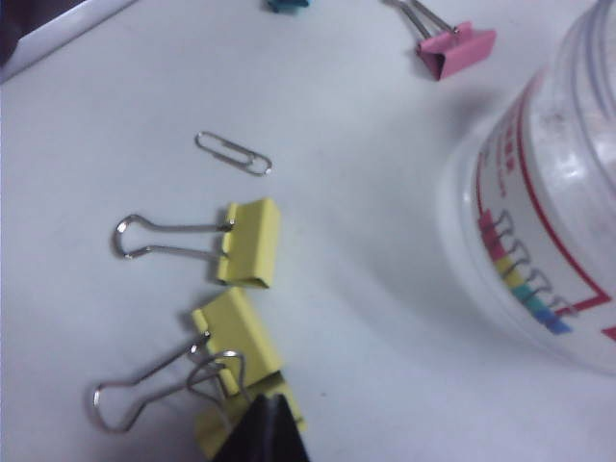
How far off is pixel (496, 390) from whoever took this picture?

128mm

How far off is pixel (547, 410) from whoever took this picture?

127mm

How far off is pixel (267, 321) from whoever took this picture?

130mm

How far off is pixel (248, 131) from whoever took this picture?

154mm

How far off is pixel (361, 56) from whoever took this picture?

170mm

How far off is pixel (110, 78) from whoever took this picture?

158mm

